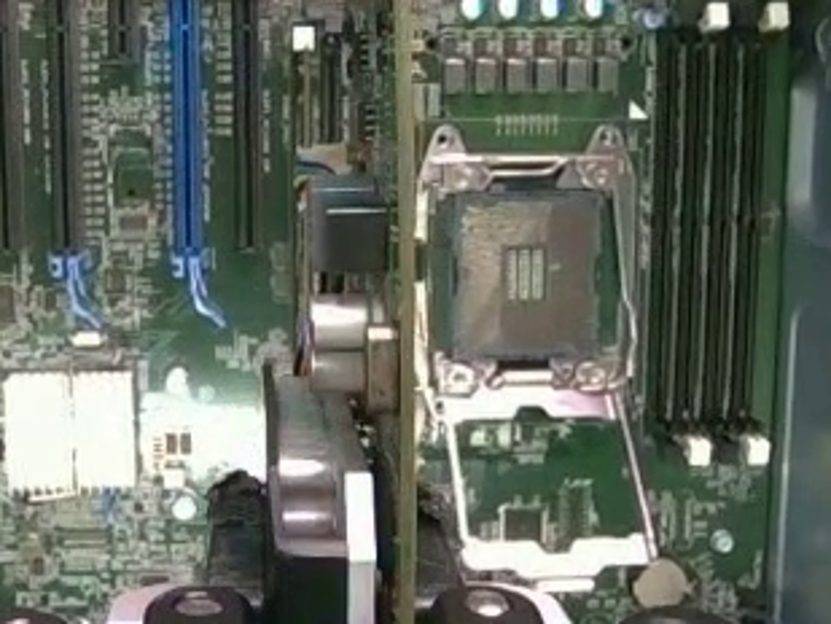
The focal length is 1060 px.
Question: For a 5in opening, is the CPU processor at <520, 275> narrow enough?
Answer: yes

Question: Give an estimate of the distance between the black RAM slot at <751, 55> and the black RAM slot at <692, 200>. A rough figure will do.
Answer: 2in

